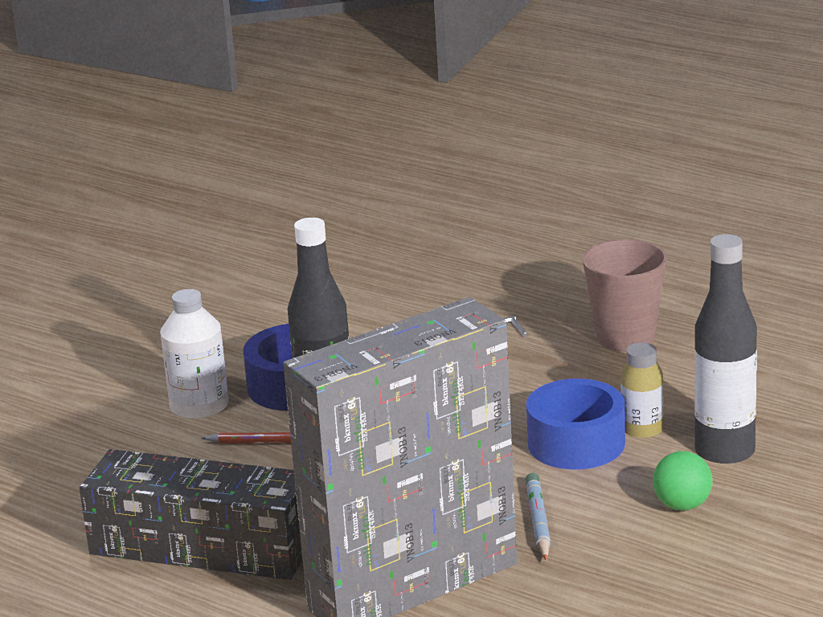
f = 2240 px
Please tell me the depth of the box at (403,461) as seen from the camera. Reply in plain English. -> In this image, the depth of the box at (403,461) is roughly 1.96 meters.
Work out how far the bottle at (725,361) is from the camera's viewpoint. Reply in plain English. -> The camera sees the bottle at (725,361) at a depth of 2.17 meters.
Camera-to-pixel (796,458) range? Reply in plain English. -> Seen from the camera, pixel (796,458) lies at a depth of 2.22 meters.
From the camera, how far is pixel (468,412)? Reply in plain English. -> Pixel (468,412) is at a depth of 1.98 meters.
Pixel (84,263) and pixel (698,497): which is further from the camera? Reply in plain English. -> Given pixel (84,263) and pixel (698,497), the farther one from the lens is pixel (84,263).
